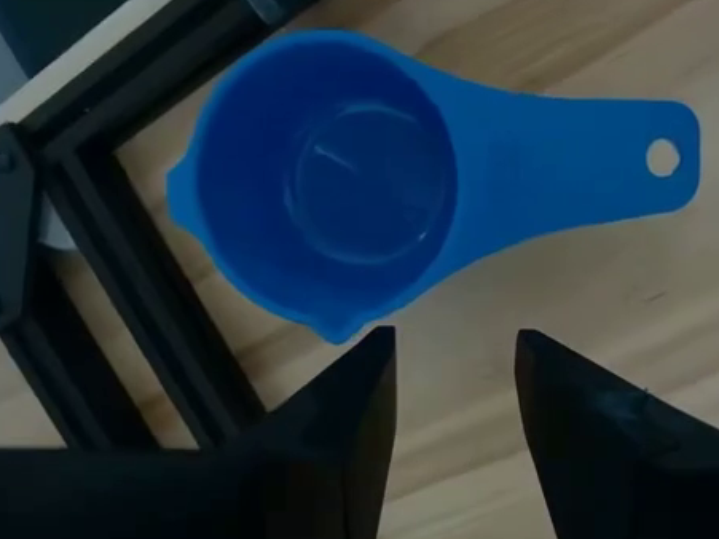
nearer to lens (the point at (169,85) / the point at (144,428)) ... The point at (169,85)
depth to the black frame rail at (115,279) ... 20.3 cm
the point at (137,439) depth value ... 22.5 cm
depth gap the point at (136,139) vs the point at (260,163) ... 3.6 cm
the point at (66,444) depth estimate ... 22.4 cm
